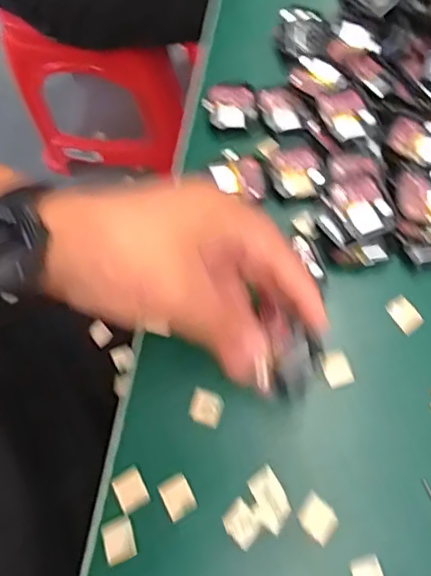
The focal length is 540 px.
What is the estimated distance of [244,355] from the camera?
0.30 meters

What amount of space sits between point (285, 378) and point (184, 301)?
0.224ft

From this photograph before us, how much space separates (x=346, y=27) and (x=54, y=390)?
36.5 centimetres

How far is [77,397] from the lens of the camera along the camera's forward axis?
456 millimetres

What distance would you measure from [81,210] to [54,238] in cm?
1.8

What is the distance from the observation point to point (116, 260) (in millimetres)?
257

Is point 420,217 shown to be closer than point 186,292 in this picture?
No

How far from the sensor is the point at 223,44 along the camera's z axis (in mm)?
531

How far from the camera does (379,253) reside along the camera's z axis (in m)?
0.35

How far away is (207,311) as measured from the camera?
0.27m

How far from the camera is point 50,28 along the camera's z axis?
0.73 m

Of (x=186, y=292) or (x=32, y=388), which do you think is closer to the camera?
(x=186, y=292)

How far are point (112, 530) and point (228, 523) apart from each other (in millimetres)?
63

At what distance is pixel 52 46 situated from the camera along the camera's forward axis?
2.766 ft

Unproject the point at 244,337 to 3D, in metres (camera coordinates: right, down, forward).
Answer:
(0.017, 0.023, 0.301)

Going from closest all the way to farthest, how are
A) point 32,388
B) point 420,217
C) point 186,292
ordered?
point 186,292
point 420,217
point 32,388

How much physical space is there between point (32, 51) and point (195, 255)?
29.54 inches

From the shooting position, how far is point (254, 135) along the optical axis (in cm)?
39.4

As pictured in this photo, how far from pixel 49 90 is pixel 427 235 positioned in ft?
3.86

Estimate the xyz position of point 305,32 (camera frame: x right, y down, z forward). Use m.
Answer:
(0.073, -0.209, 0.403)

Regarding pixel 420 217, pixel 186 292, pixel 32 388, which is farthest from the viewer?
pixel 32 388

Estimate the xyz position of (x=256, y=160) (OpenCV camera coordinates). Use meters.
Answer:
(0.030, -0.093, 0.380)
